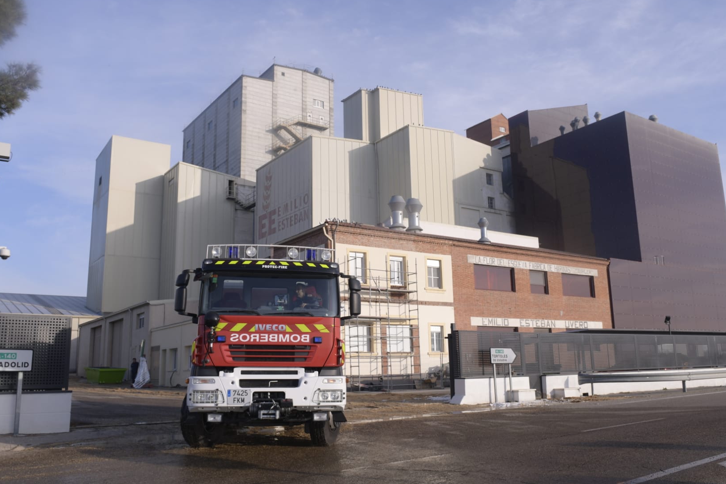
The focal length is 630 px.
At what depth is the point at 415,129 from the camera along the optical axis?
42235mm

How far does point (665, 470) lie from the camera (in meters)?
7.76

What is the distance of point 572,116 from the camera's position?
181 ft

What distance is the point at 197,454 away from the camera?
32.2 feet

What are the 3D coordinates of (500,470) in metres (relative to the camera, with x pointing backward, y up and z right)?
(-8.07, -2.94, 1.77)

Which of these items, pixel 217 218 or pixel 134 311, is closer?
pixel 134 311

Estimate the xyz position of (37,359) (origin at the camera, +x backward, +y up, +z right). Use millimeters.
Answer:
(-13036, -2422, -6710)

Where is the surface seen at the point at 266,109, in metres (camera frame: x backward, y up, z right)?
(-56.49, 11.97, -8.69)

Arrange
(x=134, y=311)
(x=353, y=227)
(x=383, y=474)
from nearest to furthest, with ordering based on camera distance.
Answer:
(x=383, y=474)
(x=353, y=227)
(x=134, y=311)

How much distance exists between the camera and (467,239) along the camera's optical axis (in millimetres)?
32869

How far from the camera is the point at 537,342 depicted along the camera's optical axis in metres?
22.0

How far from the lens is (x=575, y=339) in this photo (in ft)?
76.2

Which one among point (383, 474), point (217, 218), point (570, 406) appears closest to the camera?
point (383, 474)

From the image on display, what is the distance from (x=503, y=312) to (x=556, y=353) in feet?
34.9

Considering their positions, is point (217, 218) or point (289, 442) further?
point (217, 218)

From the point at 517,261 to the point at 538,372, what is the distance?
13089 millimetres

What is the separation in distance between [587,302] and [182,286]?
3138cm

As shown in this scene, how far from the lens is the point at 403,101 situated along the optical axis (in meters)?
51.1

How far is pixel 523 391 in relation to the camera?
20.3 m

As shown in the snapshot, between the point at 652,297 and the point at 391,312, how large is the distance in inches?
809

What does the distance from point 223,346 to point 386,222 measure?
26.5 meters

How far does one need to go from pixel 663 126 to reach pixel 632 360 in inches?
1082

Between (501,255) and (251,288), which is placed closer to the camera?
(251,288)
